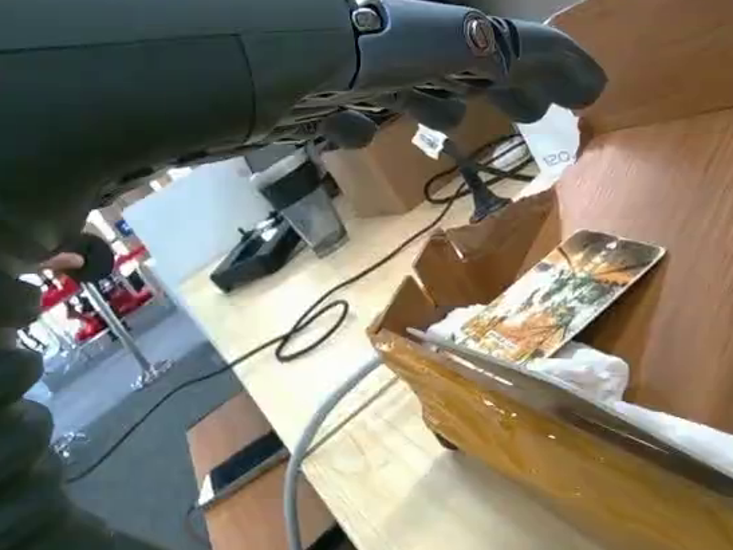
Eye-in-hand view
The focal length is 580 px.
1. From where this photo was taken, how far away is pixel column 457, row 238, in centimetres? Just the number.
24.2
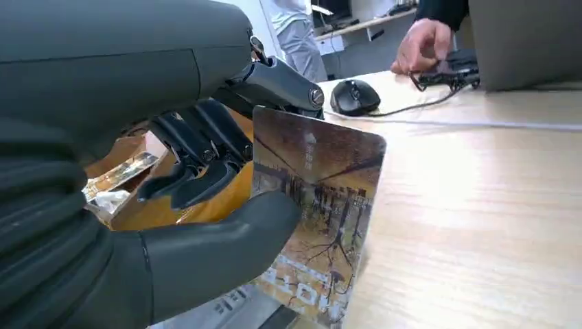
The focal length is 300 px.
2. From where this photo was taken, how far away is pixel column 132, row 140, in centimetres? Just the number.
33.4
